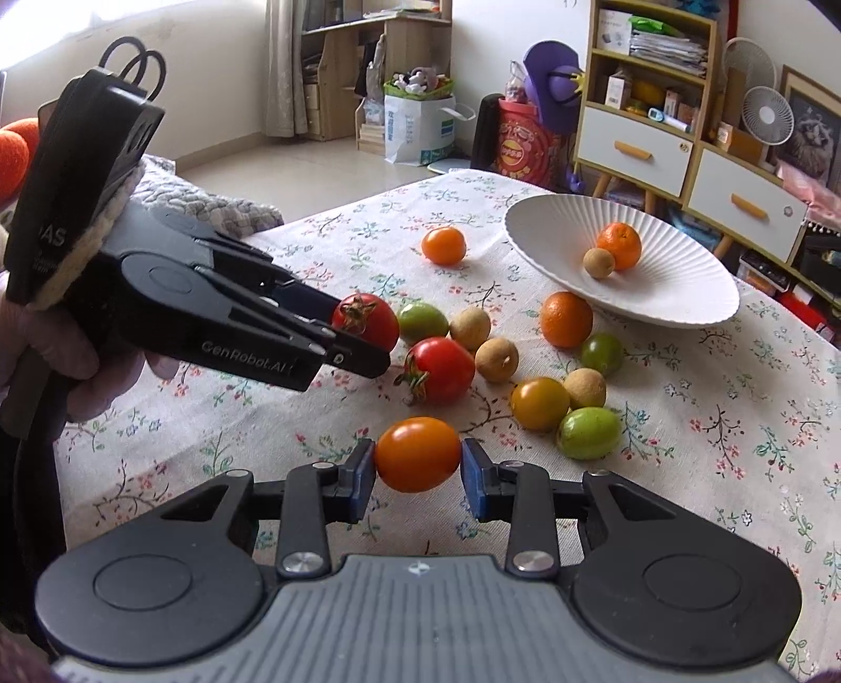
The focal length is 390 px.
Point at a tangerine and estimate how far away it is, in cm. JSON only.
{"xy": [621, 246], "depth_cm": 28.8}
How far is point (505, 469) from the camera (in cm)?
10.0
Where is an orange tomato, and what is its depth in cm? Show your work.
Pixel: (418, 455)
Opposite edges: (411, 418), (426, 491)
Span in pixels = √((426 − 411)² + (491 − 418)²) = 75 px
Physical span ≈ 2.7 cm
Distance = focal length × physical span / span in pixels = 390 × 2.7 / 75 = 14.0 cm
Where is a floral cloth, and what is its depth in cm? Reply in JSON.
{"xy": [736, 447], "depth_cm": 18.5}
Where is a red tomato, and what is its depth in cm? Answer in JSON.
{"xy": [368, 318], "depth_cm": 20.4}
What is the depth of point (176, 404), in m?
0.21
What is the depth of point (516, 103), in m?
1.18
